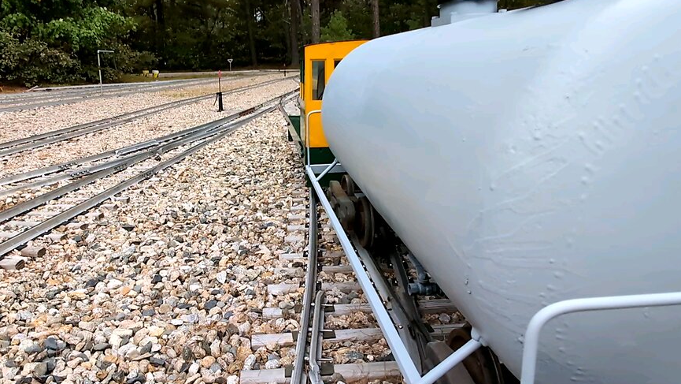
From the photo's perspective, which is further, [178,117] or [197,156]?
[178,117]

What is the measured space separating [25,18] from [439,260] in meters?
27.0

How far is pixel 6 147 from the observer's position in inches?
385

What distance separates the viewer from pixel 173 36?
170 feet

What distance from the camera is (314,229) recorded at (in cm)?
585

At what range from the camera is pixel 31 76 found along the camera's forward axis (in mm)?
22852

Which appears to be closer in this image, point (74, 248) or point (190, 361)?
point (190, 361)

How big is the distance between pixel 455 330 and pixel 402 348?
29 centimetres

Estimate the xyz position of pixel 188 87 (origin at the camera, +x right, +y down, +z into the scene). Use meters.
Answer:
(-8.13, -5.59, 26.44)

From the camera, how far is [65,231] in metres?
5.83

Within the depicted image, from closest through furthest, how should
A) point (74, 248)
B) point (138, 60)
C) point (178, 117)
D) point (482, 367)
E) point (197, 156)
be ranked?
point (482, 367)
point (74, 248)
point (197, 156)
point (178, 117)
point (138, 60)

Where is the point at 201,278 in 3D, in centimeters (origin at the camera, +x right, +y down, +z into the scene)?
(-136, 84, 484)

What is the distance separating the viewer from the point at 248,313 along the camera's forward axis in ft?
13.8

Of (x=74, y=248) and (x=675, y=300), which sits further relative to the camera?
(x=74, y=248)

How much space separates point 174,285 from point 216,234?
1354mm

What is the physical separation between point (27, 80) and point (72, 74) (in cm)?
234

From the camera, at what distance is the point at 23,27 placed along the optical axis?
2298 centimetres

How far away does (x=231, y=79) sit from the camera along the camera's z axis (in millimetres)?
35117

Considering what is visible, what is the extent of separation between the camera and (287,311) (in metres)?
4.24

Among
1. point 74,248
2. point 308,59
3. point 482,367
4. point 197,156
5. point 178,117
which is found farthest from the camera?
point 178,117

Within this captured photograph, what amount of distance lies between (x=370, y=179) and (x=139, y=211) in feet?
13.9

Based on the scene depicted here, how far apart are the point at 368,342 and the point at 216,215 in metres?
3.43

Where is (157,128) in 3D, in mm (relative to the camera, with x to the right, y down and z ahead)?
(-4852, -1684, 13016)
